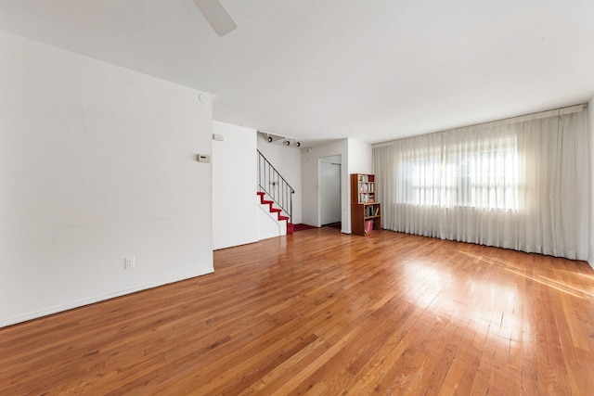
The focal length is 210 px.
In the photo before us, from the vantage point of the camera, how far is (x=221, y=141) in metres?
4.43

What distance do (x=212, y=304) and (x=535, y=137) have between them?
600cm

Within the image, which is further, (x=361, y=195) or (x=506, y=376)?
(x=361, y=195)

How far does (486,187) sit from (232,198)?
5389 mm

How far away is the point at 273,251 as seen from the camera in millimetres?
4266

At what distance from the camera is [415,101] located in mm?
3381

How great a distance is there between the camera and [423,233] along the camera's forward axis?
18.2 feet

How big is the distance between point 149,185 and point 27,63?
1515mm

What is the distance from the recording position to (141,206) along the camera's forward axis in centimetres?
268

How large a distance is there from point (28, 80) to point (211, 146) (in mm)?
1787

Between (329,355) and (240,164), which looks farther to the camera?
(240,164)

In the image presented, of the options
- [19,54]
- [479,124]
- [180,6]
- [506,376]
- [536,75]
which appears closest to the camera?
[506,376]

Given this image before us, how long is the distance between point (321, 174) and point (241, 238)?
359 centimetres

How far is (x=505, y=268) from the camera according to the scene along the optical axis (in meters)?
3.30

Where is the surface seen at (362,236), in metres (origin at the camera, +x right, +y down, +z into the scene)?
(1.68, 1.00, 5.50)

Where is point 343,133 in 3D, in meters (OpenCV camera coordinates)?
(1.16, -1.61, 5.30)

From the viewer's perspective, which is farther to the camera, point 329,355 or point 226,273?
point 226,273

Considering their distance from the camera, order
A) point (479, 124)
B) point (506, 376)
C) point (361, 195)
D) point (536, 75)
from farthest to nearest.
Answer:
point (361, 195) → point (479, 124) → point (536, 75) → point (506, 376)

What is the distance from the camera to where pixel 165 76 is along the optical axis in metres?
2.72

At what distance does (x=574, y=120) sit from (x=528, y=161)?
0.82m

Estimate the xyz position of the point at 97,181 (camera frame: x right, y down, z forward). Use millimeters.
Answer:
(-2246, -188, 2416)

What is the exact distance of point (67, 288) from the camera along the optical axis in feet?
7.38

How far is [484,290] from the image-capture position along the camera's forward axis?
2592mm
